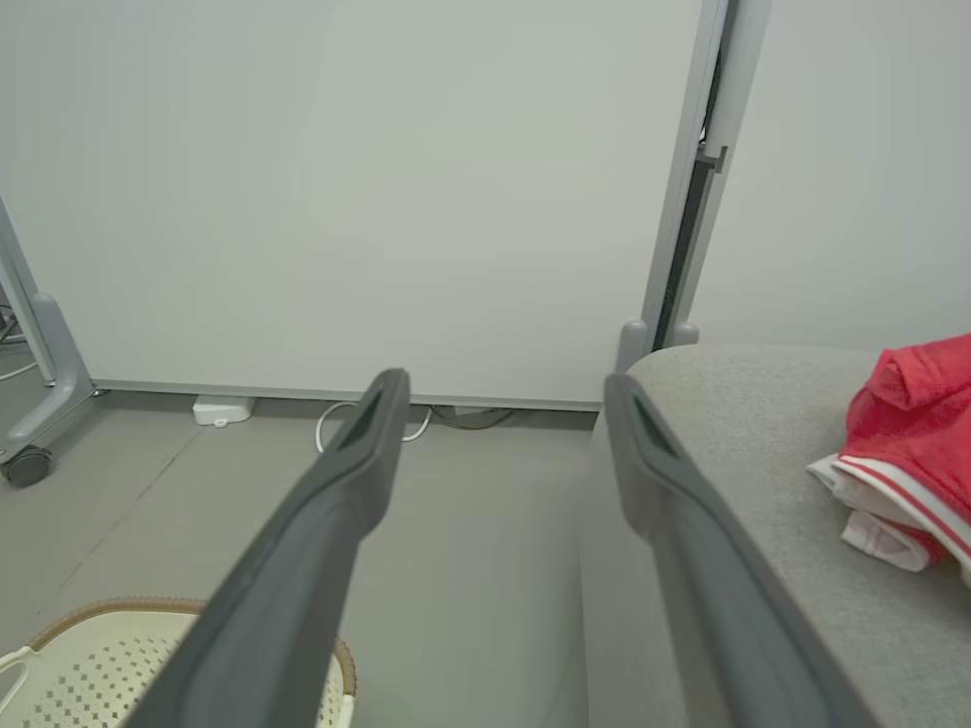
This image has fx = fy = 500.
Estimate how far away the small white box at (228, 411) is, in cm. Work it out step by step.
True size ~ 9.7 cm
Edges: (193, 409), (251, 413)
Size in the image = sqrt((251 - 193)**2 + (413 - 409)**2) = 58 px
Depth = focal length * true size / size in the image = 500 * 9.7 / 58 = 83.6 cm
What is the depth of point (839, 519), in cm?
28.3
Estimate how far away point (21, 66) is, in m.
0.59
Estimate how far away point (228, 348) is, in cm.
80.6
